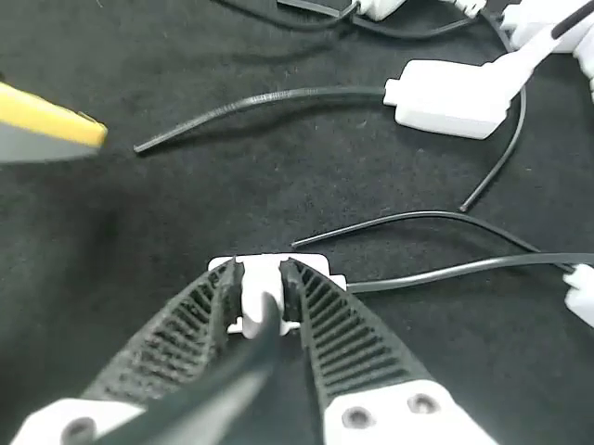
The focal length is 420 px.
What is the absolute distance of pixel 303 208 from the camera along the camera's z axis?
0.198 metres

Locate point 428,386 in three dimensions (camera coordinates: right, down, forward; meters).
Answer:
(0.026, 0.032, 0.080)

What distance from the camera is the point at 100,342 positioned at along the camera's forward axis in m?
0.175

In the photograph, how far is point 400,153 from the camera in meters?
0.210

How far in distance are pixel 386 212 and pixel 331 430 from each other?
0.137m

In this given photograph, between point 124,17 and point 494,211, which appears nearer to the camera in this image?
point 494,211

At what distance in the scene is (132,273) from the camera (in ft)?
0.607

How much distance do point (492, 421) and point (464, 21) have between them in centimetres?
20.3

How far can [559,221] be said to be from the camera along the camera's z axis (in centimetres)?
20.1

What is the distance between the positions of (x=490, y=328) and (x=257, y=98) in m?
0.152

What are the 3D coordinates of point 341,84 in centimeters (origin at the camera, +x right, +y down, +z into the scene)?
(2.6, -6.9, 22.2)

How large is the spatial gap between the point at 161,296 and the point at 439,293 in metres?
0.122

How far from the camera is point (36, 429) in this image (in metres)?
0.070

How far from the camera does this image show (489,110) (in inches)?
7.70

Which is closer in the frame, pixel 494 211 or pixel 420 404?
pixel 420 404

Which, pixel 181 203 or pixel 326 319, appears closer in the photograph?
pixel 326 319

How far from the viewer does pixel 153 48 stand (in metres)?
0.226

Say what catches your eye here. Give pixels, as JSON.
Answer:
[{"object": "thin black cable", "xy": [447, 272]}, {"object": "white socket block", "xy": [316, 265]}]
